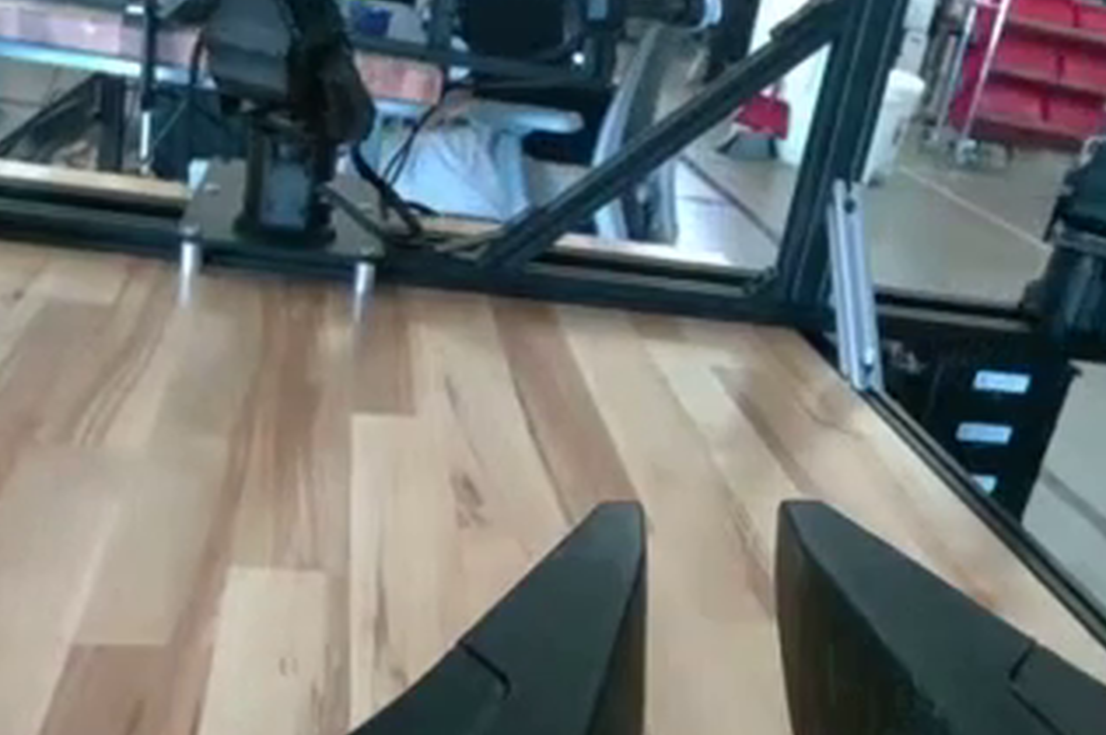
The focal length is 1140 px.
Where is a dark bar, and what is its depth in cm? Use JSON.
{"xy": [530, 232], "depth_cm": 76.9}
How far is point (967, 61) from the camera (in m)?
4.22
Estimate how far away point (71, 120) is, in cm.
247.3
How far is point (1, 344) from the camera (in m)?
0.55
